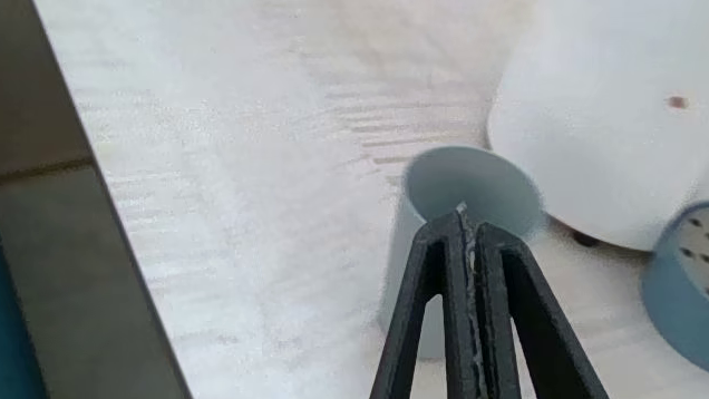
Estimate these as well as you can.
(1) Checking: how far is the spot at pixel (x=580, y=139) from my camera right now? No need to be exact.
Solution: about 50 centimetres
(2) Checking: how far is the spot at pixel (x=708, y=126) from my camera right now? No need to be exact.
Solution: about 45 centimetres
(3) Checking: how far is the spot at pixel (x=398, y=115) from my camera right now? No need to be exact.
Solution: about 64 centimetres
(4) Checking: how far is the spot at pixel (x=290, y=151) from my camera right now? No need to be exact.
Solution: about 58 centimetres
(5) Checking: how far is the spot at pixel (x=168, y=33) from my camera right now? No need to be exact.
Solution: about 68 centimetres
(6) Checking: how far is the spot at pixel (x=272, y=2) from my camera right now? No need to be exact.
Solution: about 74 centimetres
